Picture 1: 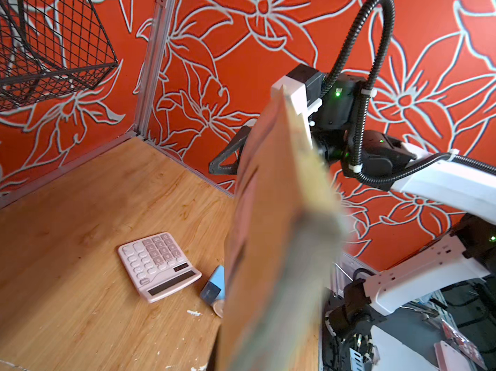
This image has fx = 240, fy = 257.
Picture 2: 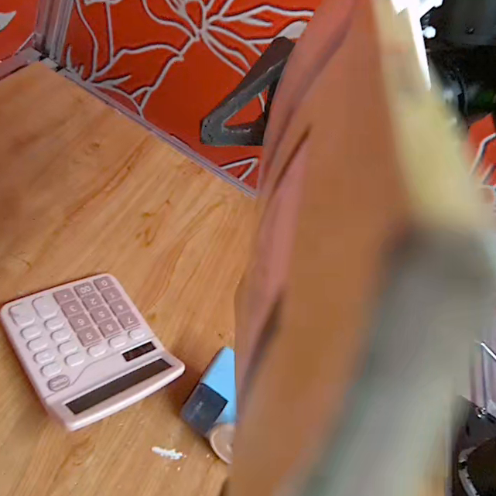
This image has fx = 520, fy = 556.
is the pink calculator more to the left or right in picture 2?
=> left
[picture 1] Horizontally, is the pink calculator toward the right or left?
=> left
